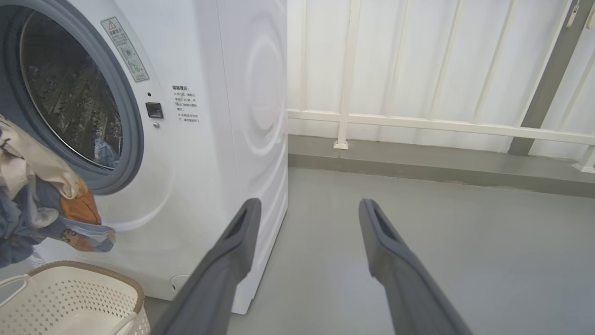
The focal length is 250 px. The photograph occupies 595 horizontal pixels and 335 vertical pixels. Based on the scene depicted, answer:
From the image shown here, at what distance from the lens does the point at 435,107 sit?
1.045m

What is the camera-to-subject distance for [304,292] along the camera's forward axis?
58.6 cm

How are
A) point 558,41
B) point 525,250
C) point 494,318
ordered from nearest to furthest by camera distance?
point 494,318, point 525,250, point 558,41

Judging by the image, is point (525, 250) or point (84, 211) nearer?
point (84, 211)

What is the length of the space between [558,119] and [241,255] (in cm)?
151.7

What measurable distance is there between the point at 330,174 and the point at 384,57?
0.538 m

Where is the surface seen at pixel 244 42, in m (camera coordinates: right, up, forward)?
(-0.080, 0.186, 0.366)

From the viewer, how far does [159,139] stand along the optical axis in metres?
0.356

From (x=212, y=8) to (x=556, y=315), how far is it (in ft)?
2.884

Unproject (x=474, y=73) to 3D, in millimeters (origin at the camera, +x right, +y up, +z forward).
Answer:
(716, 381, 978)

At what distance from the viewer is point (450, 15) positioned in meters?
0.905

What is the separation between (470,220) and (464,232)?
7.8cm

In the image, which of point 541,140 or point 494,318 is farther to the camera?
point 541,140

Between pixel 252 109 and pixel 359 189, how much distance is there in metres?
0.675

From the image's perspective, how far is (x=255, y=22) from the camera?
397 mm

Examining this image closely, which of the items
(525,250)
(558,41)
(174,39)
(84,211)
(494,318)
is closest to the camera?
(174,39)

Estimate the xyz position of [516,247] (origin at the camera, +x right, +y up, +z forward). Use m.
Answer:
(0.641, -0.236, 0.703)

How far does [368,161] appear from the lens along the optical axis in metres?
1.089

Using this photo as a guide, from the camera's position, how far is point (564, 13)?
2.649ft

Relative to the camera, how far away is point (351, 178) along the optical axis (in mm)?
1067

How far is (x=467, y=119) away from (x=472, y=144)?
19.3 centimetres

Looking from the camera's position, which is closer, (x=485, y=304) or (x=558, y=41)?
(x=485, y=304)

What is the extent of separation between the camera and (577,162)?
1.077m
